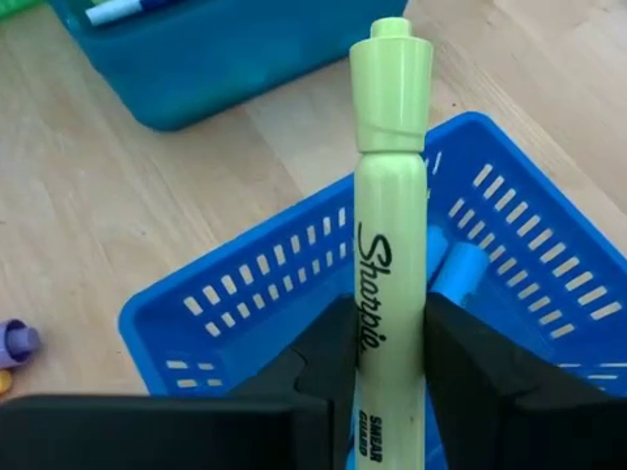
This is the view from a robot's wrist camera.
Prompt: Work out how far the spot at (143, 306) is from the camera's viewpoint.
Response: 13.6 centimetres

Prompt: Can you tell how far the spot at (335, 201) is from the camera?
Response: 15.8 centimetres

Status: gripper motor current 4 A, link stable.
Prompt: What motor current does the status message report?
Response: The reported gripper motor current is 4 A.

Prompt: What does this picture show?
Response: It shows a black gripper holding a pale green Sharpie over a blue slotted basket on a wooden surface.

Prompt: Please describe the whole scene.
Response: A black gripper holds a pale green Sharpie marker upright in the view, above a blue plastic basket with slotted sides that has blue objects inside. The basket sits on a light wooden surface, with part of a teal container at the top. A purple object and something yellow are at the left edge.

